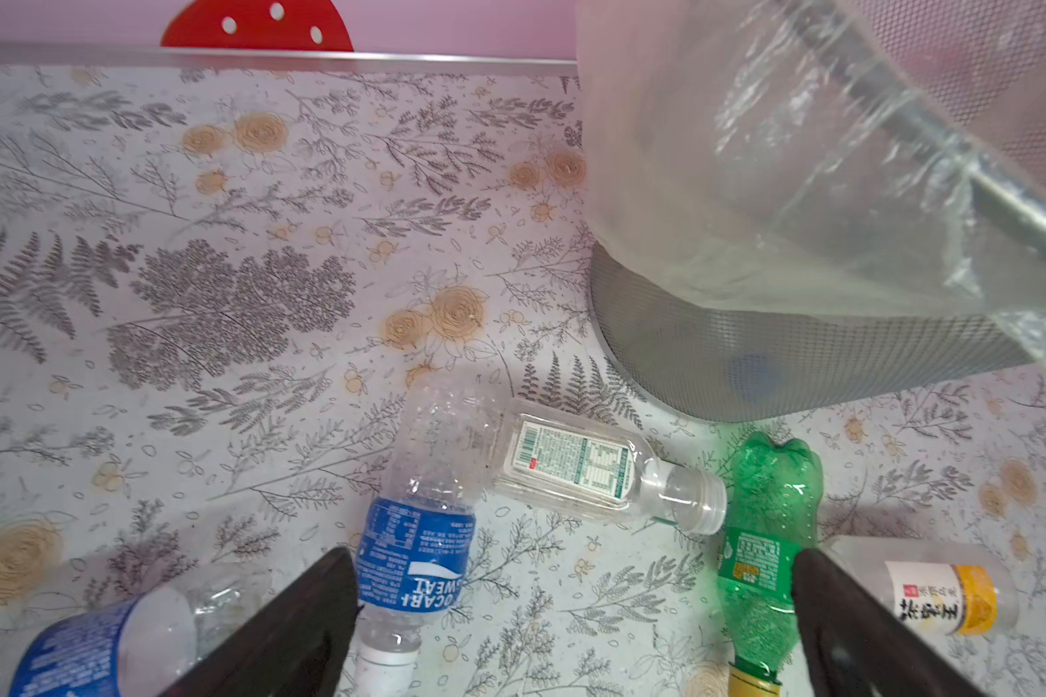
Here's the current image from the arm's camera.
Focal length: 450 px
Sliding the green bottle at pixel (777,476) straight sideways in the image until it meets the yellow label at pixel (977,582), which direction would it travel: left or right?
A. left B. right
B
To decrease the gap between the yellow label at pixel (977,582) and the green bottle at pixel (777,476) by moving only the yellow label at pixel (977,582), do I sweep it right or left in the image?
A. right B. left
B
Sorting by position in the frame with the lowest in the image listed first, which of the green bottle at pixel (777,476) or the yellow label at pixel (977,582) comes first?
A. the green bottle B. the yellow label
B
